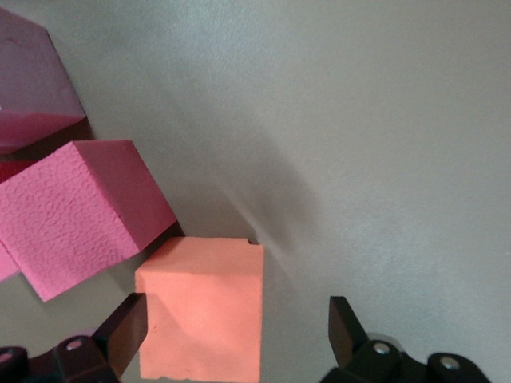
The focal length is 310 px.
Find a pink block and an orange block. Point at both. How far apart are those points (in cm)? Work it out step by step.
Pink block: at (88, 207), depth: about 14.6 cm
Orange block: at (201, 283), depth: about 14.8 cm
Gap across the image: about 6.5 cm
Depth gap = 14.8 - 14.6 = 0.2 cm
Total distance = sqrt(gap across the image^2 + depth gap^2) = sqrt(6.5^2 + 0.2^2) = 6.5 cm
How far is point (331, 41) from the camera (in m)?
0.182
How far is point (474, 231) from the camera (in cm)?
19.6
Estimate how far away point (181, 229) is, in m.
0.207
